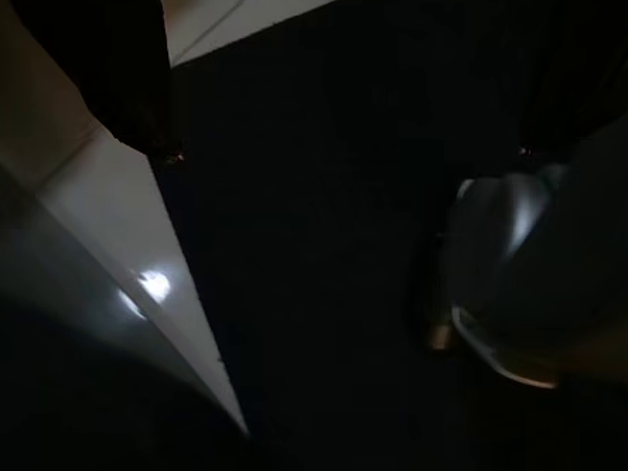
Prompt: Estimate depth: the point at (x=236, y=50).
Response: I'd say 67.3 centimeters.

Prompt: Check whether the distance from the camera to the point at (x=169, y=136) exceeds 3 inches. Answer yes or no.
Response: yes

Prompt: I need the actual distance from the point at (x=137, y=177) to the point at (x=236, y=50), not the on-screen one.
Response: Just about 19.5 centimeters.

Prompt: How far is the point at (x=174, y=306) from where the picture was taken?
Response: Its depth is about 62.4 centimeters.

